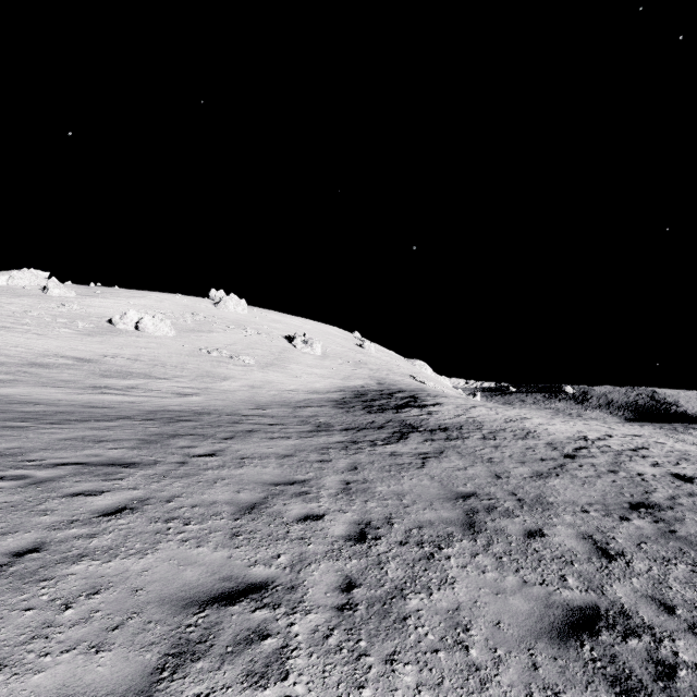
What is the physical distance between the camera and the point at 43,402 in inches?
617

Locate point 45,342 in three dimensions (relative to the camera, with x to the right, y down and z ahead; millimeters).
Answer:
(-27374, -541, 31453)

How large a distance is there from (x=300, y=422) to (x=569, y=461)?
37.7ft

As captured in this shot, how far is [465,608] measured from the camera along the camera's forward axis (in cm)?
421

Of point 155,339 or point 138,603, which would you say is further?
point 155,339

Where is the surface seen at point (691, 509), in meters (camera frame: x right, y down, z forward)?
(8.16, 3.83, 8.30)

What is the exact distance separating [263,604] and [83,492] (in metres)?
4.60

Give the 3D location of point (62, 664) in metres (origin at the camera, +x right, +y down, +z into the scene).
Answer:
(-2.42, 2.68, 2.95)

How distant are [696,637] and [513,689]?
266 centimetres

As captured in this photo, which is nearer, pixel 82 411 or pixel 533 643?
pixel 533 643

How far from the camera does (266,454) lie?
10500 mm

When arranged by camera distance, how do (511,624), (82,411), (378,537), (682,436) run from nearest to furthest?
(511,624), (378,537), (82,411), (682,436)

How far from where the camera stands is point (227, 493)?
711cm

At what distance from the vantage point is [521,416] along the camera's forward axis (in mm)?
24312

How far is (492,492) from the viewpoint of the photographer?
8.61 metres

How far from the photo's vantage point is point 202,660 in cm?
315

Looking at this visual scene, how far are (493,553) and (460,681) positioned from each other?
2733 mm

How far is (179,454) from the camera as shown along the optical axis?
378 inches

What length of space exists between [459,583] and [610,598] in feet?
6.50

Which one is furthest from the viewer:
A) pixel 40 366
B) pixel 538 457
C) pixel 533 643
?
pixel 40 366

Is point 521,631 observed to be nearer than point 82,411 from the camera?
Yes

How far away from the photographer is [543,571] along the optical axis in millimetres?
5164

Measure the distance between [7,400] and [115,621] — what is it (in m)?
17.1
